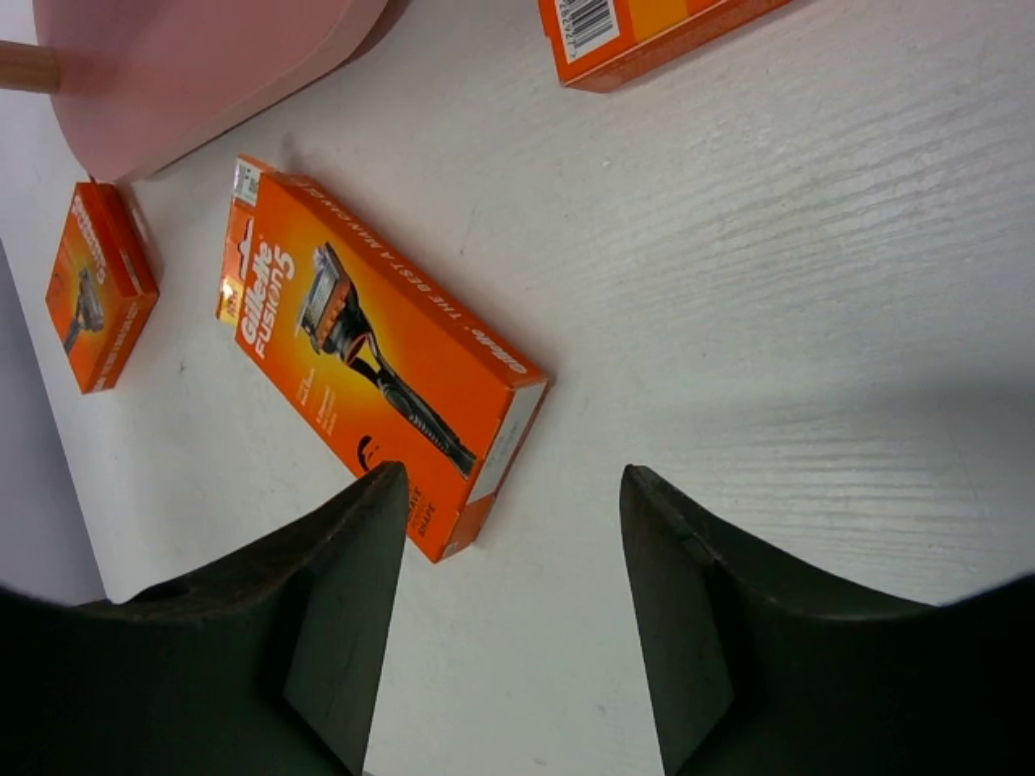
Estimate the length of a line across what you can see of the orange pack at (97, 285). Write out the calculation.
Real span ≈ 12.4 cm
Edge pixels: (69, 209), (125, 361)
Span in pixels = sqrt((125 - 69)^2 + (361 - 209)^2) = 162 px
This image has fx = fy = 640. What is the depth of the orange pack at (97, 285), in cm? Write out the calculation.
Depth = focal length * real span / span in pixels = 640 * 12.4 / 162 = 49.0 cm
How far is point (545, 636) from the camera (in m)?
0.272
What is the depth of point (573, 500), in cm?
24.6
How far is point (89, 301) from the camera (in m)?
0.498
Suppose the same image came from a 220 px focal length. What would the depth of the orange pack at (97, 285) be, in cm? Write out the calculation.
Depth = focal length * real span / span in pixels = 220 * 12.4 / 162 = 16.8 cm
